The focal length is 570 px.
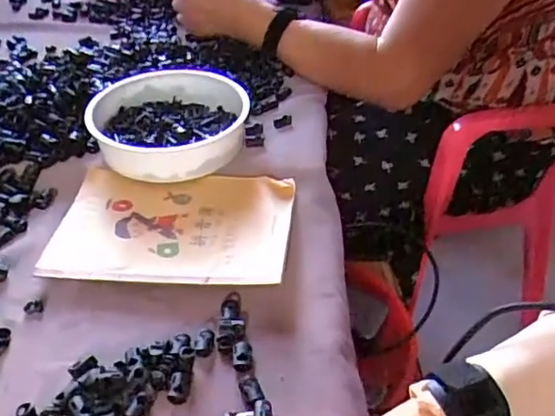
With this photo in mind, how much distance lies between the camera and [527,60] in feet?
2.438

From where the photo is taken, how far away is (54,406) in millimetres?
384

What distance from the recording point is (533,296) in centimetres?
110.1

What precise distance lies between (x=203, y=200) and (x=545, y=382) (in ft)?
1.074

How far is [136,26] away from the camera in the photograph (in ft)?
2.783

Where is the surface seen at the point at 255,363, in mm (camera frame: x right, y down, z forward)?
(-16, 114, 419)

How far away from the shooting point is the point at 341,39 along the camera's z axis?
2.232 feet

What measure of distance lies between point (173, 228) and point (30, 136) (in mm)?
204

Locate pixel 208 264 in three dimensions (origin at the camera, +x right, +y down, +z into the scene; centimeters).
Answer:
(-5.7, 4.7, 47.6)

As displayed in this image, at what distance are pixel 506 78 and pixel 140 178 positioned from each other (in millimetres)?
493

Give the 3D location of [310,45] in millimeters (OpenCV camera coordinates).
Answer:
(40, -198, 700)

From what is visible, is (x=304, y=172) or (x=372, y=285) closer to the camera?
(x=304, y=172)

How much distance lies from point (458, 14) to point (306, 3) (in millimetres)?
431

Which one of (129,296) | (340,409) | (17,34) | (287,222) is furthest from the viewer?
(17,34)

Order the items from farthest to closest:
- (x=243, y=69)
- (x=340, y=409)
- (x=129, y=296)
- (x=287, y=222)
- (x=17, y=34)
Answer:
(x=17, y=34) > (x=243, y=69) > (x=287, y=222) > (x=129, y=296) > (x=340, y=409)

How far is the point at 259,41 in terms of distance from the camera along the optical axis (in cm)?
79.4

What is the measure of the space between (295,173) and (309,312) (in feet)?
0.554

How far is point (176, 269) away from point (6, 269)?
15.0 cm

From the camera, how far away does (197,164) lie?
0.553 meters

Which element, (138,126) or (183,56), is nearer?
(138,126)

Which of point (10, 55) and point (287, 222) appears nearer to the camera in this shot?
point (287, 222)

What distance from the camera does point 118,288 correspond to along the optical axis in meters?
0.467

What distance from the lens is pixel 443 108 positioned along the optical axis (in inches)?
31.29
